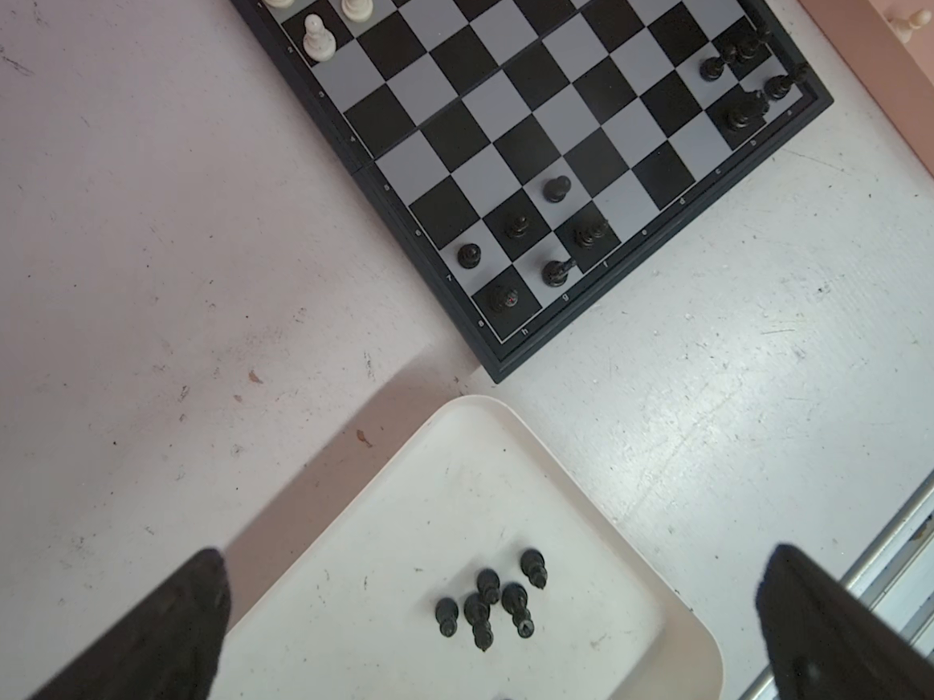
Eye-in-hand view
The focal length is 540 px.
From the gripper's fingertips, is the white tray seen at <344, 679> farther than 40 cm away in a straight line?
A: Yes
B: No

B

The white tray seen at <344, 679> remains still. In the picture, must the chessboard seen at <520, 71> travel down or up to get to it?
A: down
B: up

A

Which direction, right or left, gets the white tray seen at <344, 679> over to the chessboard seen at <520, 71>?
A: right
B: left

A

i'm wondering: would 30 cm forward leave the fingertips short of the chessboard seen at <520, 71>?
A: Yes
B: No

B

